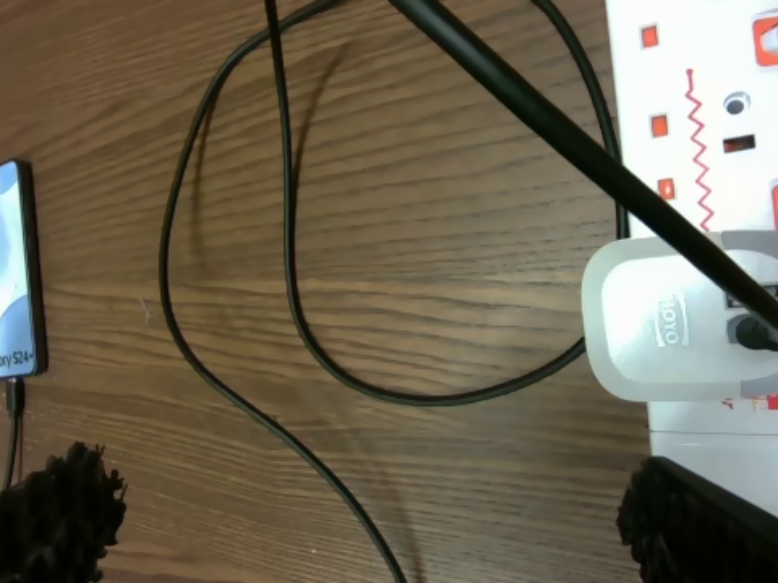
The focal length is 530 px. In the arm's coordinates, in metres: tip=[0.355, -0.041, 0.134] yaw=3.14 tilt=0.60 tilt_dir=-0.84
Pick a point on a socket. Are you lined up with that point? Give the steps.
Socket: at (744, 97)
Going straight down, the gripper lands at: (524, 372)
Error right in the image: about 0.075 m
Error up in the image: about 0.097 m
Image right, in the arm's axes = (cos(yaw), sin(yaw)) = (cos(3.14), sin(3.14)) = (-1.000, 0.002)
Image up, in the arm's axes = (-sin(yaw), cos(yaw)) = (-0.002, -1.000)
Move = error right * image right + error up * image up = 0.075 * (-1.000, 0.002) + 0.097 * (-0.002, -1.000) = (-0.075, -0.097) m
Goal = tip + move = (0.355, -0.041) + (-0.075, -0.097) = (0.280, -0.138) m
Distance to move = sqrt((-0.075)^2 + (-0.097)^2) = 0.123 m
Lined up (within 0.02 m)? 0.123 >= 0.02, so no
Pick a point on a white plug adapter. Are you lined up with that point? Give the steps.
White plug adapter: at (671, 316)
Going straight down, the gripper lands at: (524, 372)
Error right in the image: about 0.052 m
Error up in the image: about 0.027 m
Image right, in the arm's axes = (cos(yaw), sin(yaw)) = (cos(3.14), sin(3.14)) = (-1.000, 0.002)
Image up, in the arm's axes = (-sin(yaw), cos(yaw)) = (-0.002, -1.000)
Move = error right * image right + error up * image up = 0.052 * (-1.000, 0.002) + 0.027 * (-0.002, -1.000) = (-0.052, -0.027) m
Goal = tip + move = (0.355, -0.041) + (-0.052, -0.027) = (0.303, -0.068) m
Distance to move = sqrt((-0.052)^2 + (-0.027)^2) = 0.059 m
Lined up (within 0.02 m)? 0.059 >= 0.02, so no
